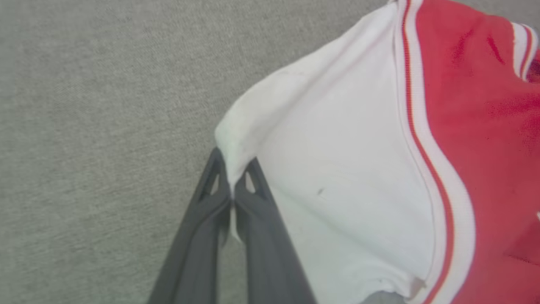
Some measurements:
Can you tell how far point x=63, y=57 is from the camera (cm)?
~16.7 cm
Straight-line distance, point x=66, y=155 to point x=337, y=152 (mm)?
~145 mm
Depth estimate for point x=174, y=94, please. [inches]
~6.6 in
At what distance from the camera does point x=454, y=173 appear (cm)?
~16.0 cm
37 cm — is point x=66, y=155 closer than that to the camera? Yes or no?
yes
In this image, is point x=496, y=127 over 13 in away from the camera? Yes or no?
no
